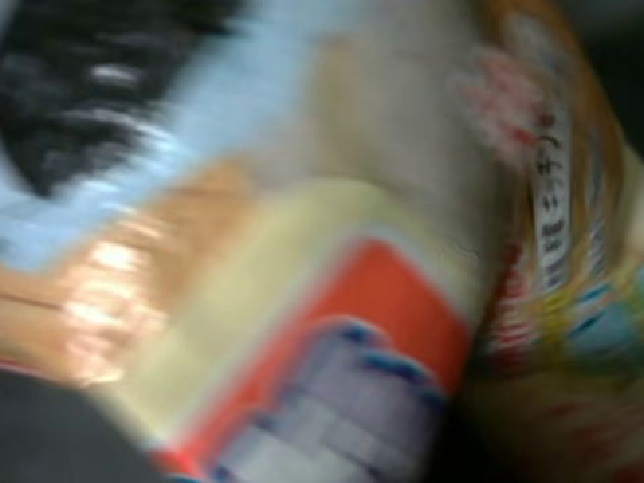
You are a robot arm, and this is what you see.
Question: Please estimate how far pixel [301, 368] lies from pixel [26, 452].
A. 76 millimeters
B. 137 millimeters
Answer: B.

Question: How far away does pixel [26, 452] sit from the point where this was shot?
A. 81 millimeters
B. 47 millimeters
C. 235 millimeters
D. 138 millimeters
Answer: D.

Question: How far away from the viewer does pixel [44, 421] sit?
A. 274 millimeters
B. 133 millimeters
C. 1155 millimeters
D. 562 millimeters
Answer: B.

Question: Who is nearer to the camera, pixel [23, 408] or pixel [301, 368]?
A. pixel [23, 408]
B. pixel [301, 368]
Answer: B.

Question: depth of pixel [77, 435]
A. 87 millimeters
B. 57 millimeters
C. 132 millimeters
Answer: C.

Question: Tell me if pixel [59, 463] is nearer to the camera than 240 millimeters.
A. Yes
B. No
Answer: A.

Question: In three-dimensional space, how far apart are pixel [77, 435] and pixel [23, 408]?
Answer: 18 millimeters

